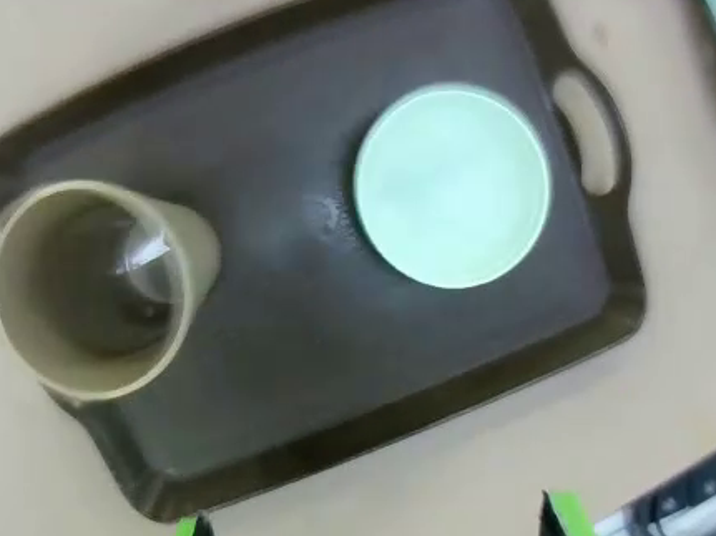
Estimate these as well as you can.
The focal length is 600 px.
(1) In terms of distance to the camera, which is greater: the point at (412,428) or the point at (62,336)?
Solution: point at (412,428)
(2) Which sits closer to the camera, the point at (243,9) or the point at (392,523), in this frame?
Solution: point at (243,9)
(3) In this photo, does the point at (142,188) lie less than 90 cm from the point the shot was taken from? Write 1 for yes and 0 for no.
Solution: 1
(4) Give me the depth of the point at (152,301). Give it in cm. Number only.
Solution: 38.0
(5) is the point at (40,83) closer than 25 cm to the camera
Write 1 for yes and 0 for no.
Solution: 0
